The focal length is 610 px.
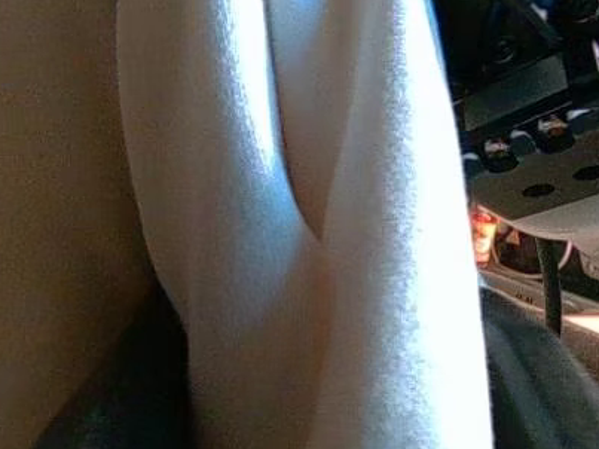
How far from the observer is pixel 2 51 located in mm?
90

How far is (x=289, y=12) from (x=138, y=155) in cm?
2.5

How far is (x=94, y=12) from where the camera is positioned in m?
0.088

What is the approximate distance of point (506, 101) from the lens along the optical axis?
0.103 meters

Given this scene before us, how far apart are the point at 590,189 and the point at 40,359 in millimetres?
101

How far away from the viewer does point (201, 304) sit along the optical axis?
63 millimetres

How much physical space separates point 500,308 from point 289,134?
0.031 meters

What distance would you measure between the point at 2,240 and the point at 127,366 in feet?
0.114

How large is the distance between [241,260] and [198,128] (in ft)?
0.051

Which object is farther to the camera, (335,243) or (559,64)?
(559,64)

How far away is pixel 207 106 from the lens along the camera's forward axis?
6.5cm

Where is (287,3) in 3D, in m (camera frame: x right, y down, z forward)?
(-0.001, -0.026, 0.072)

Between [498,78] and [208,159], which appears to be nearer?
[208,159]

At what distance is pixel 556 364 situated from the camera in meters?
0.063

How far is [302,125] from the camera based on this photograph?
68 millimetres

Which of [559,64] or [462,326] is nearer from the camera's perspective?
[462,326]

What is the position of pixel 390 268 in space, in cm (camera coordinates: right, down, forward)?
(0.9, 0.4, 5.8)

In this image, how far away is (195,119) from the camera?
0.218 feet

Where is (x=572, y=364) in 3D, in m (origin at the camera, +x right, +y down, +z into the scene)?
(0.029, 0.015, 0.065)

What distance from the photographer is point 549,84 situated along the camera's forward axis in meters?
0.100

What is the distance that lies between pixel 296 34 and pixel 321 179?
18 millimetres
